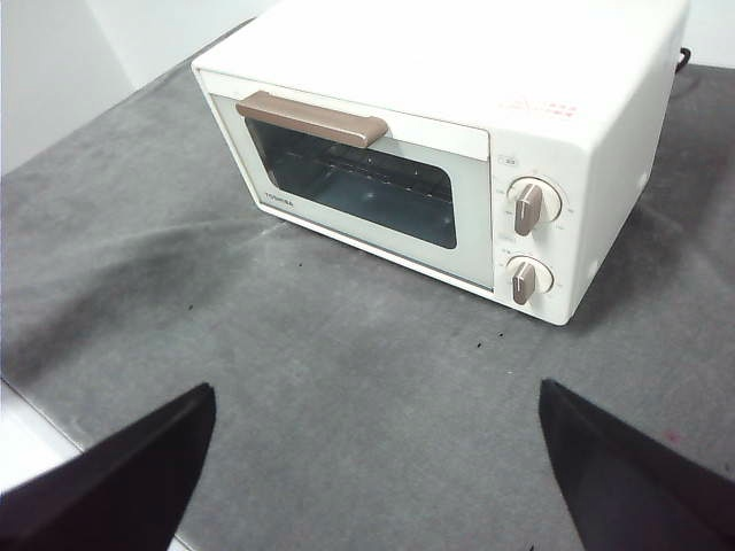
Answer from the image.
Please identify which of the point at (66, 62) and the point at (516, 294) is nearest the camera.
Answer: The point at (516, 294).
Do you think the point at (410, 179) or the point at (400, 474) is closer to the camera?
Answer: The point at (400, 474).
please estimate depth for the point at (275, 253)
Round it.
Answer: 58 cm.
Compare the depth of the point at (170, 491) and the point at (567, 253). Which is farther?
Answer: The point at (567, 253).
